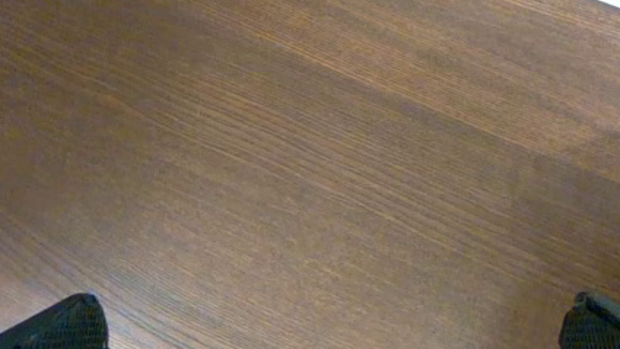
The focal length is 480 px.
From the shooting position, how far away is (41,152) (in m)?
0.444

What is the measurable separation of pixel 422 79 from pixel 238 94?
0.164 meters

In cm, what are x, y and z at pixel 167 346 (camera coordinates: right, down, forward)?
(-11.8, 14.3, 41.1)

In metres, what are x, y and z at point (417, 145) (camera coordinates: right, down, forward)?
(0.093, -0.025, 0.403)

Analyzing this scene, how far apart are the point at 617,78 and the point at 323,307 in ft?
1.052

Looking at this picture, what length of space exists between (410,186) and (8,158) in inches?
14.29

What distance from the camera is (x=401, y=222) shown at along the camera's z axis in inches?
15.66

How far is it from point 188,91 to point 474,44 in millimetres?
260

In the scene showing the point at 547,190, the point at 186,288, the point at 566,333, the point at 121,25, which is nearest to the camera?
the point at 566,333

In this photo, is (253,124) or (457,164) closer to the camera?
(457,164)

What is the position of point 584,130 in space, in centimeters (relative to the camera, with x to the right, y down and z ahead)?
(23.5, -3.7, 38.7)

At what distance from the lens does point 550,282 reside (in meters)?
0.378

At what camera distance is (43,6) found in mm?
461

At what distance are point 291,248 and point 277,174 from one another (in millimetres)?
64

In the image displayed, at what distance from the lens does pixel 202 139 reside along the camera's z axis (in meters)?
0.427

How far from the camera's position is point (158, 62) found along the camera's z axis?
1.445ft

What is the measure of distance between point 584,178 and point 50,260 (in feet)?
1.522

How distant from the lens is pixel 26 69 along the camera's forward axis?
455 mm

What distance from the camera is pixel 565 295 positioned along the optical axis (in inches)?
14.77

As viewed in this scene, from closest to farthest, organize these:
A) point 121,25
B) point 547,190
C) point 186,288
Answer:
1. point 547,190
2. point 186,288
3. point 121,25

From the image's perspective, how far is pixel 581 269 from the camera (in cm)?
37.6

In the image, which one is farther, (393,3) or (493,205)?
(393,3)
